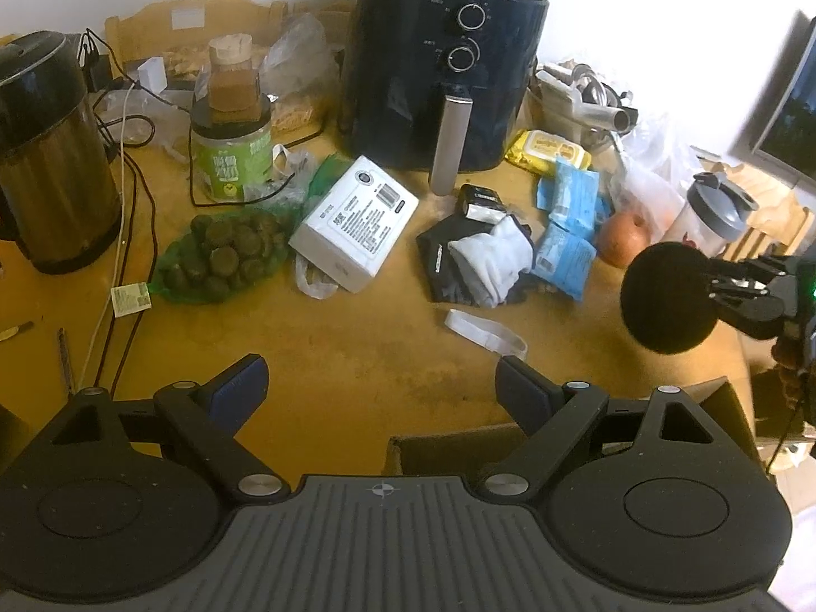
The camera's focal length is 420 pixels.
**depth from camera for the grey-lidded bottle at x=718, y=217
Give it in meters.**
0.346 m.

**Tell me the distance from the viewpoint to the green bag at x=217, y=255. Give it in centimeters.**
37.6 cm.

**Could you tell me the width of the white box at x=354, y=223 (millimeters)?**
85 mm.

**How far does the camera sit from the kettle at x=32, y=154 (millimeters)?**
278 mm.

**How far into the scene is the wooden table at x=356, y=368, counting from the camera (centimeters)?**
37.0 cm.

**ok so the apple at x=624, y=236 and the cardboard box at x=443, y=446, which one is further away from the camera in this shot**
The apple.

